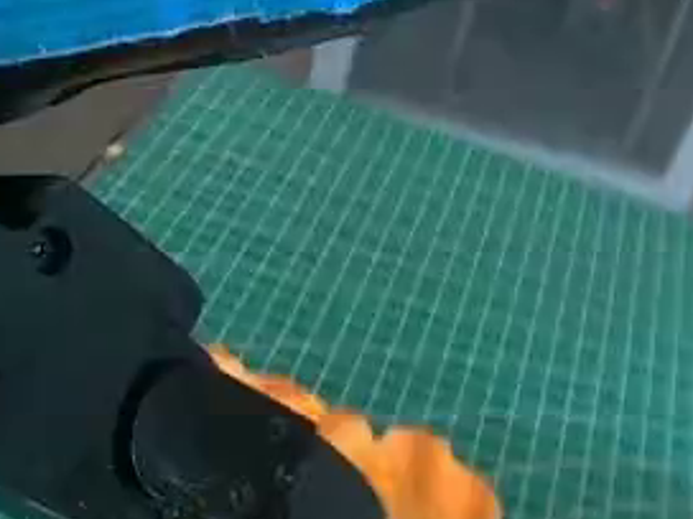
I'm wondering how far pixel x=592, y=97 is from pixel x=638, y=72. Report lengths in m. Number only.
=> 0.066
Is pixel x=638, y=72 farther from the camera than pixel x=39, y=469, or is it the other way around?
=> pixel x=638, y=72
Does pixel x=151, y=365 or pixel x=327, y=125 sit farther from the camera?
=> pixel x=327, y=125
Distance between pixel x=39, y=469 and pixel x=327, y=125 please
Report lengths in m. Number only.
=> 0.394
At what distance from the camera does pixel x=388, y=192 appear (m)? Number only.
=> 0.443
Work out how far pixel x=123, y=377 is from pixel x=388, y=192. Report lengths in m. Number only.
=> 0.355
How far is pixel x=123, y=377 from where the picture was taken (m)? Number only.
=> 0.093
